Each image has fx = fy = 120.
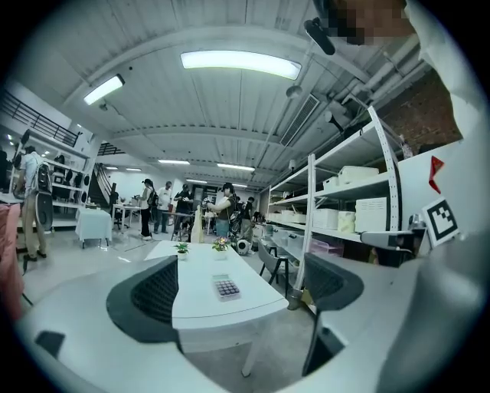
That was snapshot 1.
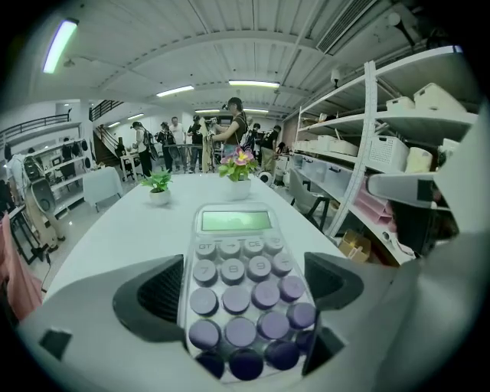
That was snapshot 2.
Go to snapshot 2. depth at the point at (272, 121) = 5.22 m.
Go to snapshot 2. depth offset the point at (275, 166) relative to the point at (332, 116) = 2.54 m.
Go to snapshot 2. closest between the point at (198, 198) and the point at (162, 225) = The point at (162, 225).
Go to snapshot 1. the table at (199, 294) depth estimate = 0.35 m.
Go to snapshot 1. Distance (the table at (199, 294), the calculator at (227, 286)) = 0.12 m.
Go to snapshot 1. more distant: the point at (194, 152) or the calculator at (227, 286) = The point at (194, 152).
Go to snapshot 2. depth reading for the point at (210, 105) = 4.61 m.
